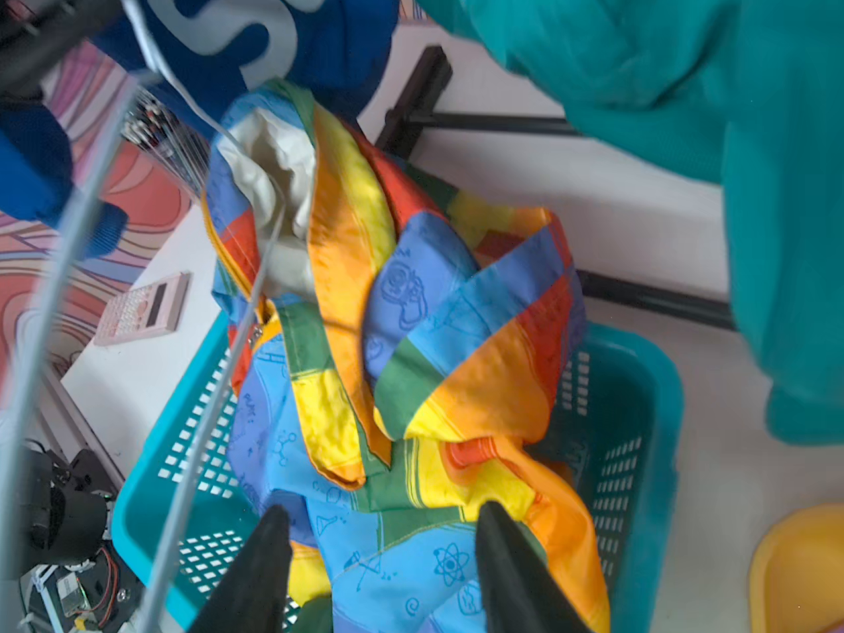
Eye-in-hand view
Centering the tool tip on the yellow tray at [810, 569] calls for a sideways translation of 25 cm right.
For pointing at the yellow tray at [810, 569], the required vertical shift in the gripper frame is down.
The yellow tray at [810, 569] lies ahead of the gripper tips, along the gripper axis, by 10 cm.
